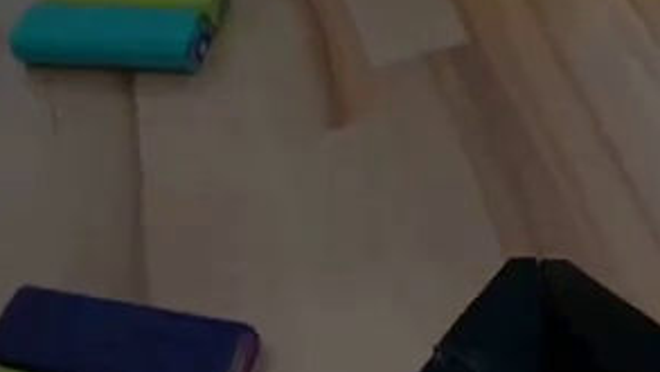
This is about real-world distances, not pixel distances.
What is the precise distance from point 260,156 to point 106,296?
2.71 inches

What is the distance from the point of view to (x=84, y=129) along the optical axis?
0.988 feet

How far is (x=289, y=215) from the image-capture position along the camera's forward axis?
258mm

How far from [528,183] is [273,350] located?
10.0 centimetres

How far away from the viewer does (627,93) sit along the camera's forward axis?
261 millimetres

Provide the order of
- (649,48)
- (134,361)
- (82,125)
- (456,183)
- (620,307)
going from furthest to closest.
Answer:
(82,125) > (649,48) > (456,183) > (134,361) > (620,307)

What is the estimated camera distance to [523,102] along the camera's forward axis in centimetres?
26.8

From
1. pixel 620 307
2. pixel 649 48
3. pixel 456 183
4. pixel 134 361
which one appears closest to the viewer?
pixel 620 307

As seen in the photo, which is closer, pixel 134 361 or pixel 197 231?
pixel 134 361

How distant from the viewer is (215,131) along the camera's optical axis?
0.945 ft

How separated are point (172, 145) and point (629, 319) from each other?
0.753 feet

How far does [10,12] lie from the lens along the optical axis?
35.5 centimetres

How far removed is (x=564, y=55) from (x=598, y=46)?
15 millimetres

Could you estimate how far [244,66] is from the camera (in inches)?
12.07

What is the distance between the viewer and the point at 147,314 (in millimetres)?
230

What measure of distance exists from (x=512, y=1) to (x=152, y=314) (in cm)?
18.8

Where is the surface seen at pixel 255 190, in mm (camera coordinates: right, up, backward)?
(-25, -1, -268)

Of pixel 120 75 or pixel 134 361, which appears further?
pixel 120 75

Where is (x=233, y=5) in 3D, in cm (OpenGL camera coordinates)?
(-4.1, 7.9, -33.2)

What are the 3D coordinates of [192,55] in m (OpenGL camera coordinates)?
(-0.053, 0.052, -0.305)

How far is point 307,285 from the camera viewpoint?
0.790 ft

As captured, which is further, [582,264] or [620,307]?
[582,264]

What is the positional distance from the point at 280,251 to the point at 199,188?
43mm
